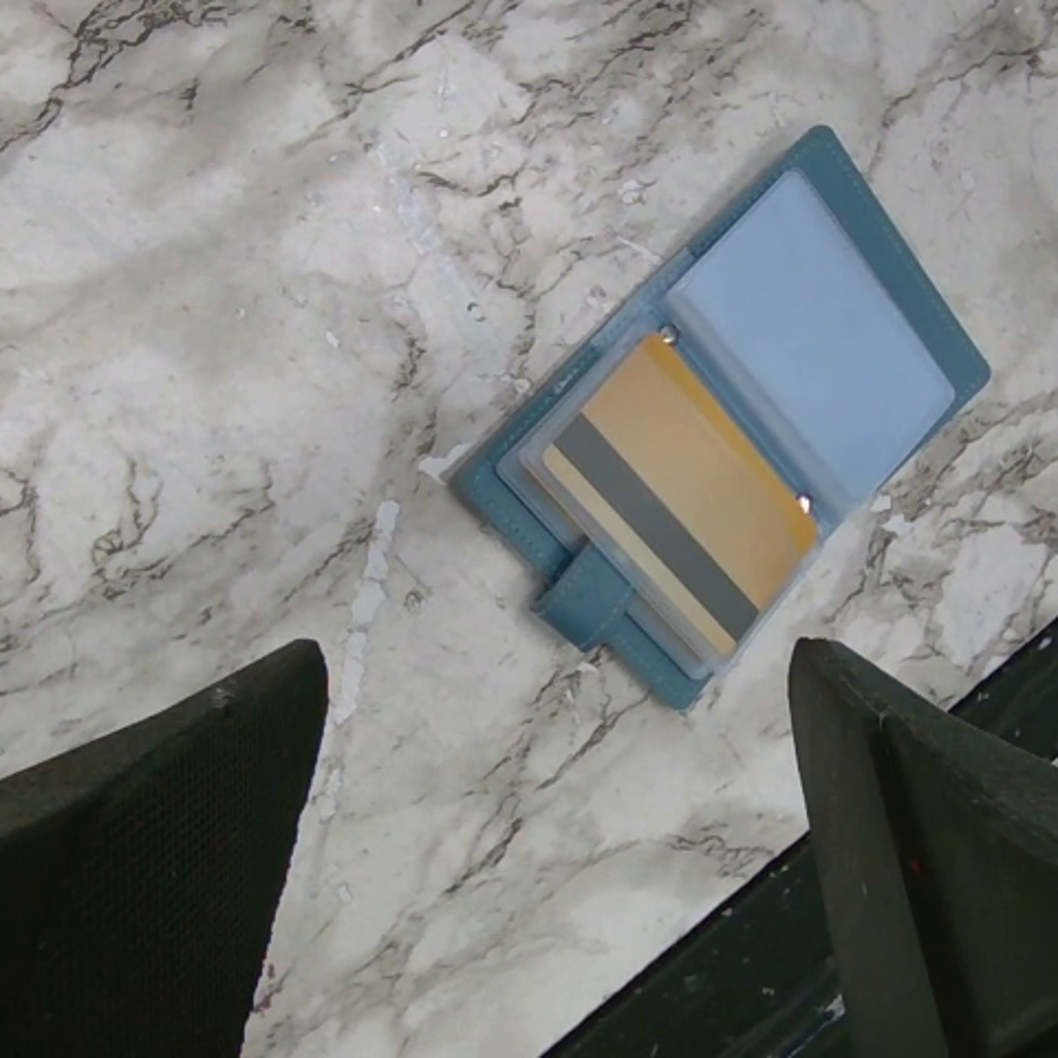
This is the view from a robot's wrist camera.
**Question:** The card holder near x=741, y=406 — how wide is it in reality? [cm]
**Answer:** 10.0

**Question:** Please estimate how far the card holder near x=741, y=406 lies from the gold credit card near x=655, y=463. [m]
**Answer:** 0.037

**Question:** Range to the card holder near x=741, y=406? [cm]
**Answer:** 29.3

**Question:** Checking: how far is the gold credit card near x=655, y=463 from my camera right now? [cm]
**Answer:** 27.7

